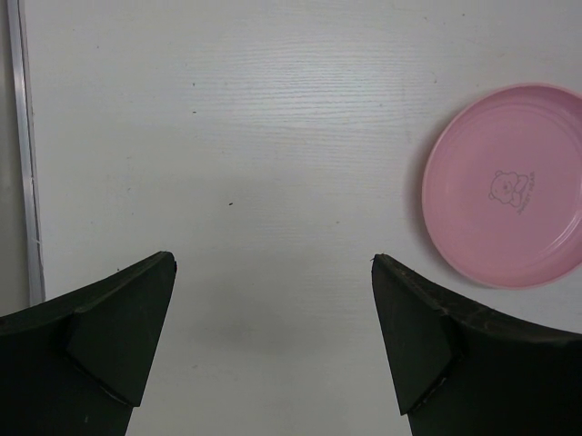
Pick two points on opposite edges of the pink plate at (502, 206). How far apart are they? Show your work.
Real size ≈ 19.8 cm
Edge pixels: (501, 89), (501, 286)
Size in the image = 286 − 89 = 197 px
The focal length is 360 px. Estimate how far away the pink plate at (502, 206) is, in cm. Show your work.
Depth = focal length × real size ÷ size in the image = 360 × 19.8 ÷ 197 = 36.2 cm
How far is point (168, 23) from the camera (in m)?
0.334
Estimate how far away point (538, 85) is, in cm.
32.9
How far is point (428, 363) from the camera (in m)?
0.089
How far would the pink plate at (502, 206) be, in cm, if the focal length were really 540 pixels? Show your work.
Depth = focal length × real size ÷ size in the image = 540 × 19.8 ÷ 197 = 54.3 cm
